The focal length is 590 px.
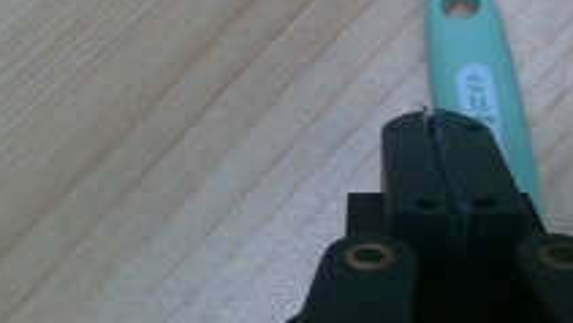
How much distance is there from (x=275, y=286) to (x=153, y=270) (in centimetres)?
2.7

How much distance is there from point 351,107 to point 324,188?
18mm

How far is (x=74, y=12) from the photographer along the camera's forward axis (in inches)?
5.89

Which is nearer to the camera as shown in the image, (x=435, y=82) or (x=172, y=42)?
(x=435, y=82)

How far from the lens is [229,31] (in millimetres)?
137

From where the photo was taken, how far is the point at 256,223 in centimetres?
12.7

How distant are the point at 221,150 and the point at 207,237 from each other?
19 mm

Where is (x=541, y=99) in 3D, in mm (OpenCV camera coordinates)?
(52, -13, 115)

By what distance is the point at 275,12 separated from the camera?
13.5 cm

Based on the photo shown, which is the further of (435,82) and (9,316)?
(9,316)

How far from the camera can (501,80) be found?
11.1cm

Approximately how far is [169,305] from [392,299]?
0.075 meters

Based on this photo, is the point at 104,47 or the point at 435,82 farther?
the point at 104,47

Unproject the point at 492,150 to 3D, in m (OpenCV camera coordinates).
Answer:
(0.031, -0.002, 0.085)

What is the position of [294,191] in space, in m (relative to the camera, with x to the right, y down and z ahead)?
(0.002, 0.006, 0.126)

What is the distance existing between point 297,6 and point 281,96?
0.021 meters

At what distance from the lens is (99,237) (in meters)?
0.136

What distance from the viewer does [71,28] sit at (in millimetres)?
149

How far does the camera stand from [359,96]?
0.412 feet

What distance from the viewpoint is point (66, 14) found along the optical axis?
0.492ft
